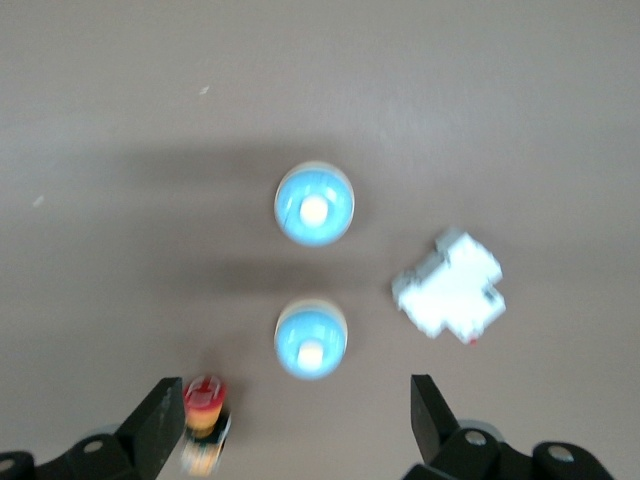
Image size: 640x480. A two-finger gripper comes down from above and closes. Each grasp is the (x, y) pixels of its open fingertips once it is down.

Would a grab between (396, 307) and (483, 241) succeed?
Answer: Yes

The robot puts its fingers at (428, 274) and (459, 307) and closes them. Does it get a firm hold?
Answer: No

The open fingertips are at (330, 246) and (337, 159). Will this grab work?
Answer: Yes

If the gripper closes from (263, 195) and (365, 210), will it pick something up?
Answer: Yes

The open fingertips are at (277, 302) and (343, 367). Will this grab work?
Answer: Yes

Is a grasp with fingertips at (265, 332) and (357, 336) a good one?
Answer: Yes

